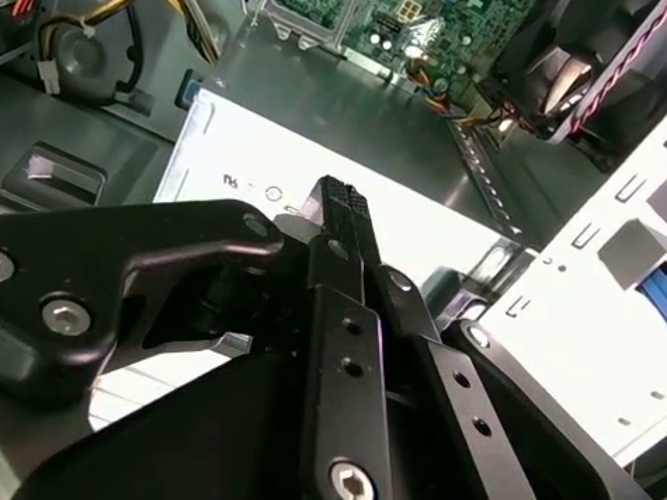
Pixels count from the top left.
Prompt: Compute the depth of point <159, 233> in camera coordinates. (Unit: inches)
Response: roughly 3.8 in

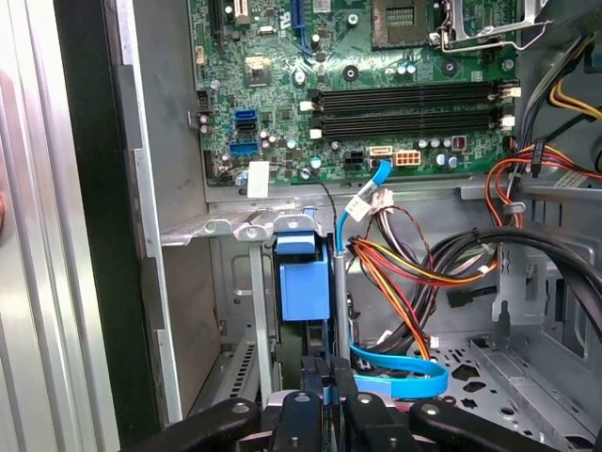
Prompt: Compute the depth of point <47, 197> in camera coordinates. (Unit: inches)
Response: roughly 12.9 in

